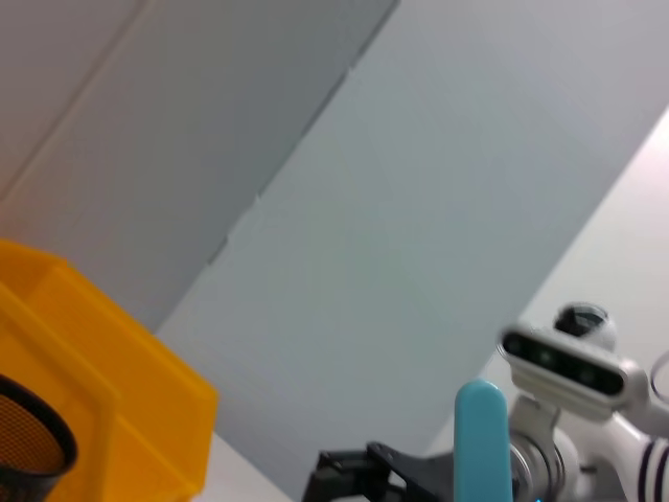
- For the log: distance between the surface at (104, 218) and the surface at (450, 61)?
- 0.519 m
- What's the z-distance of the surface at (413, 437) from the camera?
- 0.880 m
- What is the distance between the camera and the surface at (450, 61)?
- 0.874 m
